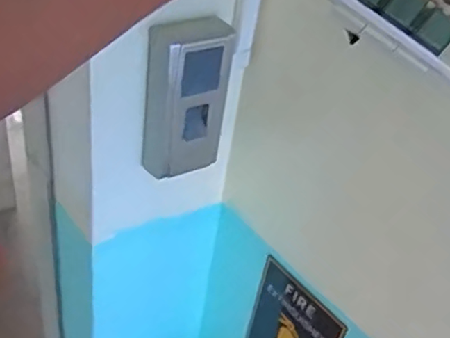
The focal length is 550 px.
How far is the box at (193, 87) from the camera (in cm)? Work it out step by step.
Edges: (192, 19), (184, 174)
Physical span ≈ 15.4 cm
Apparent span = √((192 − 184)² + (174 − 19)²) = 155 px
Depth = focal length × physical span / apparent span = 550 × 15.4 / 155 = 54.6 cm
